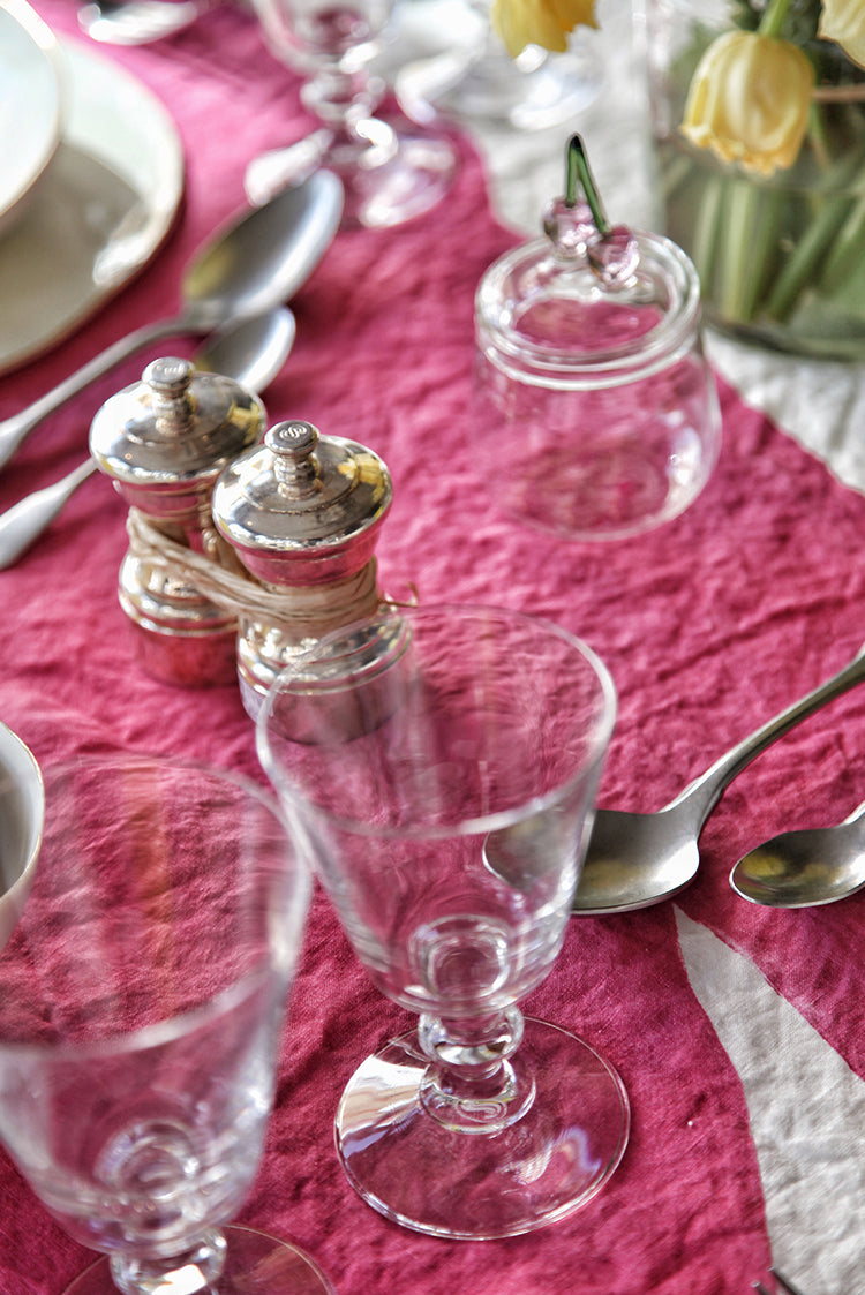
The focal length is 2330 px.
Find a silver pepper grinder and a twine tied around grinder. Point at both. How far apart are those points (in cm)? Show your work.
Silver pepper grinder: pixel (174, 503), depth ≈ 65.7 cm
Twine tied around grinder: pixel (250, 590), depth ≈ 64.2 cm
Difference across the image ≈ 3.4 cm
Depth difference = 65.7 − 64.2 = 1.5 cm
Straight-line distance = √(difference across the image² + depth difference²) = √(3.4² + 1.5²) = 3.7 cm
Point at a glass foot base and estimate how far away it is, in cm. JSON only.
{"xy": [482, 1159], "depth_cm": 57.1}
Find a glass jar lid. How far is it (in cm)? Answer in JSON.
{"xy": [587, 299], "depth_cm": 70.1}
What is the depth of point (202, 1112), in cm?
50.9
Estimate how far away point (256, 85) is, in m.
0.935
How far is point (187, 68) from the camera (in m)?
0.948
